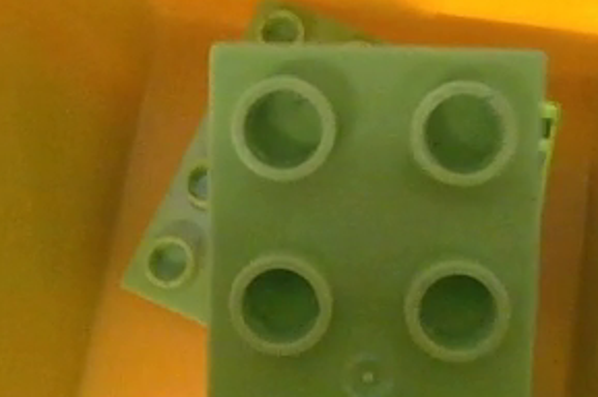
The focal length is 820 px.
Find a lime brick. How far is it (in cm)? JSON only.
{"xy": [367, 329], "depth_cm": 8.0}
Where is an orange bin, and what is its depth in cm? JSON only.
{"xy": [13, 60], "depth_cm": 12.2}
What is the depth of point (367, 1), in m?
0.157
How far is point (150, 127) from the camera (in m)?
0.176
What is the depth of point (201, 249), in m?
0.149
